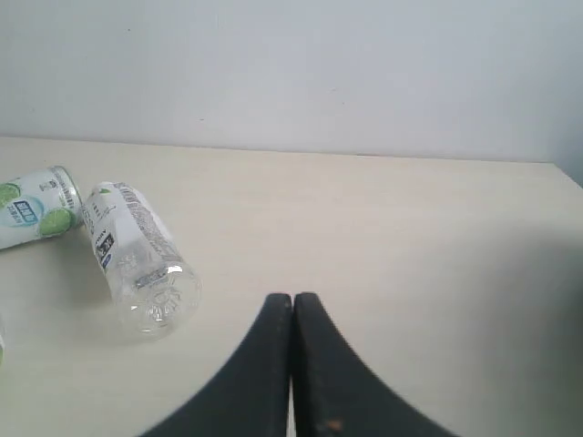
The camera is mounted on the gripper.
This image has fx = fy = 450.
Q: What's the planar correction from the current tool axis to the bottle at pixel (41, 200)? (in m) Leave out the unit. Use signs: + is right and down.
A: (-0.244, 0.085)
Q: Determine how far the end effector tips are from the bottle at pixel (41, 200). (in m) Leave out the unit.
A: 0.415
